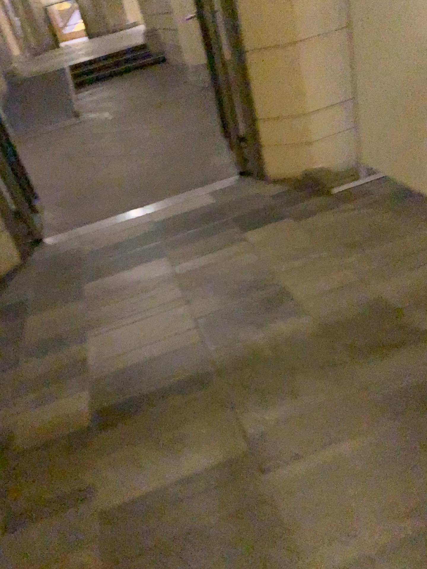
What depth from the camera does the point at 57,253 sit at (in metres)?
3.12

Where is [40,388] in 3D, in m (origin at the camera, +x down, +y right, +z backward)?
(0.46, -0.72, -1.98)

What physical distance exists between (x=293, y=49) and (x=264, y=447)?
2314 millimetres

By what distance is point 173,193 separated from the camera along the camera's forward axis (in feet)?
11.7

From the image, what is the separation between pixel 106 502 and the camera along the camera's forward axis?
144 centimetres

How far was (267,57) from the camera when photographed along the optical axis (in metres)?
2.86

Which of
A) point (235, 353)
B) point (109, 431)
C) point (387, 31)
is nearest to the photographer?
point (109, 431)

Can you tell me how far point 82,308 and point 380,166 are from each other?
177 cm

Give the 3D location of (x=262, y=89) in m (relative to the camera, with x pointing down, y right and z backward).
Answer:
(-1.20, 0.32, -2.99)

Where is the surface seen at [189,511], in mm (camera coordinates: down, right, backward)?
(667, -67, -1350)

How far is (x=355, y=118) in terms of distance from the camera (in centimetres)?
265

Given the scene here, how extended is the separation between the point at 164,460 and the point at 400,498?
707 mm

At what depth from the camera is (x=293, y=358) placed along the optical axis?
1783 mm

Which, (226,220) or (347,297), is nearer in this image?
(347,297)

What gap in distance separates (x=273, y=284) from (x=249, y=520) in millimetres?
1138

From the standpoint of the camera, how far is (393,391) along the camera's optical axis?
5.00 ft

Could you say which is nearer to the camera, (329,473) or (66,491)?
(329,473)

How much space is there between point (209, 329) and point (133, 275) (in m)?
0.75

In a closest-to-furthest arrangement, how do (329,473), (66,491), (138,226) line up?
(329,473)
(66,491)
(138,226)

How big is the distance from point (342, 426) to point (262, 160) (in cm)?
221

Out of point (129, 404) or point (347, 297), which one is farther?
point (347, 297)

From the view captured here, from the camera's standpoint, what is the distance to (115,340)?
2141 mm

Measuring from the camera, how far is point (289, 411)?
5.17ft
